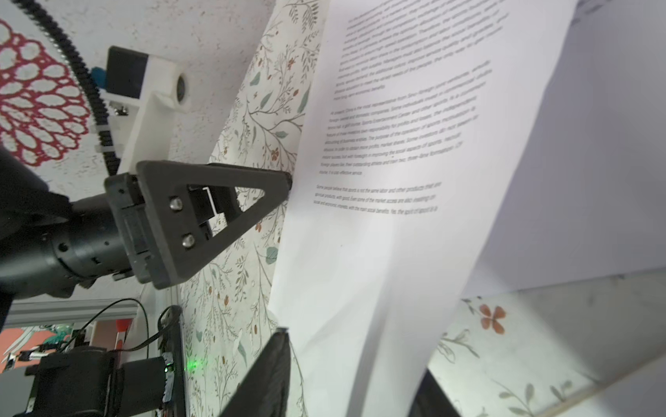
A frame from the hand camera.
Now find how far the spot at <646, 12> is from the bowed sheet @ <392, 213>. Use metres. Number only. 0.132
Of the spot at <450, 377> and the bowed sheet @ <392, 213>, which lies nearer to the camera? spot at <450, 377>
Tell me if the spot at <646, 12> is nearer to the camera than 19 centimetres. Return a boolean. true
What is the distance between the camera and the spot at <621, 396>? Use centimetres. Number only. 9.1
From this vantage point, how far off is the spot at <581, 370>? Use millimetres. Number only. 99
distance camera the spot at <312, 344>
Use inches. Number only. 8.1
